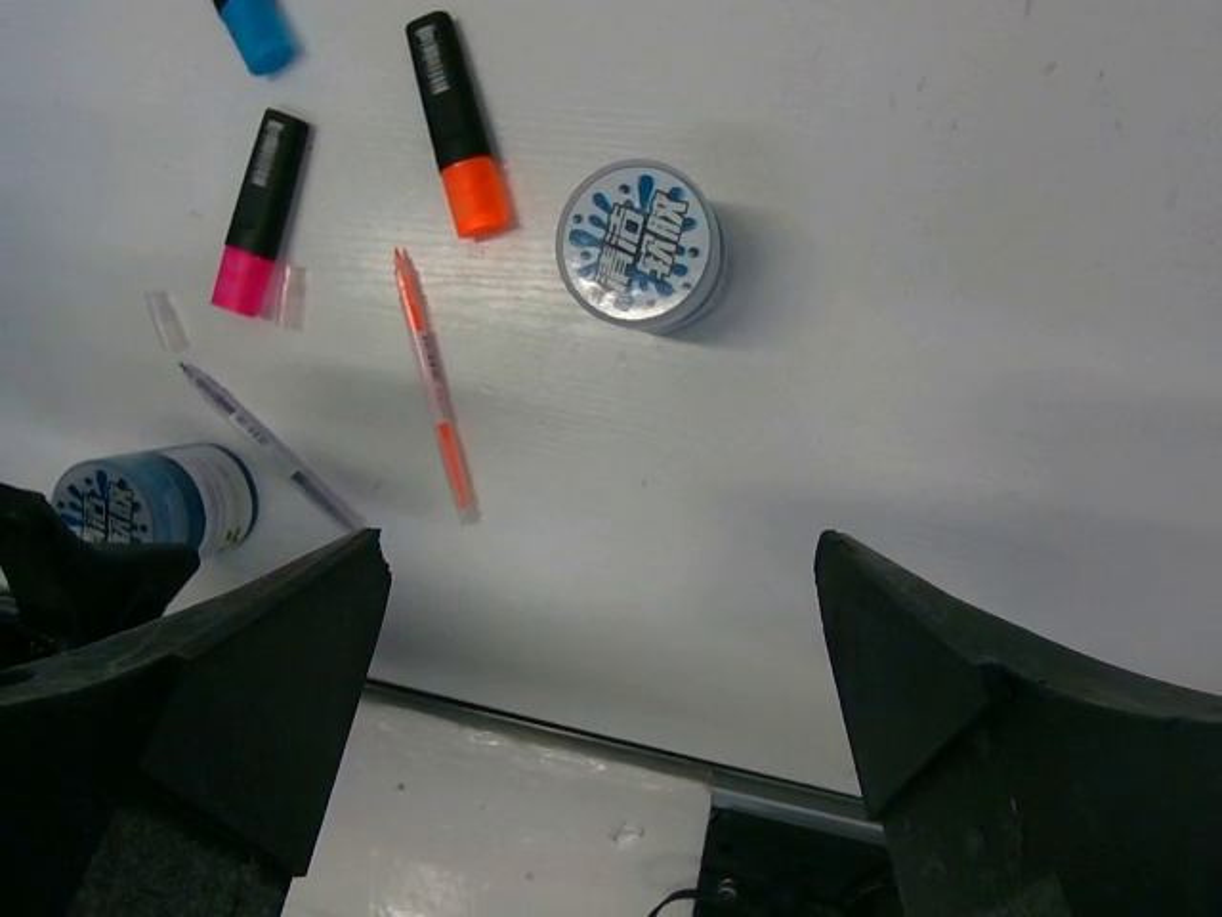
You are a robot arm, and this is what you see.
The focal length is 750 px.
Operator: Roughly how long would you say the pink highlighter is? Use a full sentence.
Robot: The span of the pink highlighter along its longest direction is 4.0 in.
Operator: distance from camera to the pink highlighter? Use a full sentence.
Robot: From the lens, the pink highlighter is about 14.8 in away.
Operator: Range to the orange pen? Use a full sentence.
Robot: Relative to the camera, the orange pen sits at a depth of 14.9 in.
